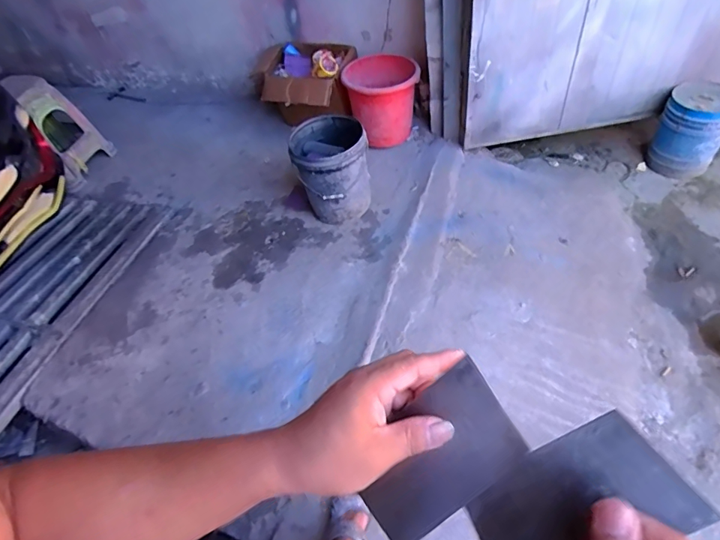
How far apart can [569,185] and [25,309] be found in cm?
256.7

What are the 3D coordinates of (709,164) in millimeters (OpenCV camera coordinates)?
(1792, -541, 2180)

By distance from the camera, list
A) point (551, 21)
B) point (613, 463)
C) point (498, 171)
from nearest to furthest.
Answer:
point (613, 463), point (551, 21), point (498, 171)

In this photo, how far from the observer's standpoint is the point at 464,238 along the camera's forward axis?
1.846 metres

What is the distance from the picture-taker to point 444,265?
176.3 cm

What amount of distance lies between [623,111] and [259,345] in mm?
2082

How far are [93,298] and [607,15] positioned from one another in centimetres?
247.2

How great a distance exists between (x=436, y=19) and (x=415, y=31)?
14.48 inches

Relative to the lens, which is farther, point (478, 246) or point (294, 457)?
point (478, 246)

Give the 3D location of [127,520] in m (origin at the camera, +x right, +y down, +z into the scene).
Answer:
(-0.152, 0.163, 0.297)

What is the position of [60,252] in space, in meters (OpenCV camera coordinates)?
(-1.435, -0.087, 2.118)

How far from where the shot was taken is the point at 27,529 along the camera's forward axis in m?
0.286

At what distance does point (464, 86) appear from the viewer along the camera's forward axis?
6.402 feet

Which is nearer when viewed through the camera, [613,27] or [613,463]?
[613,463]

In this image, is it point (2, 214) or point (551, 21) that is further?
point (551, 21)

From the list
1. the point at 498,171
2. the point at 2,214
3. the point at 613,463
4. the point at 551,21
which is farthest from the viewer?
the point at 498,171

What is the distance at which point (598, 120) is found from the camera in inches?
85.59

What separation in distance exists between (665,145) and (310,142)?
68.02 inches

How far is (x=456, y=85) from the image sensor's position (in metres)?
1.991

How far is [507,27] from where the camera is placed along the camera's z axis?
5.746ft

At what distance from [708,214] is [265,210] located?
205.8 cm

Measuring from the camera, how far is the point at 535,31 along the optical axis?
69.96 inches

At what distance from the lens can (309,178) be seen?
5.793ft
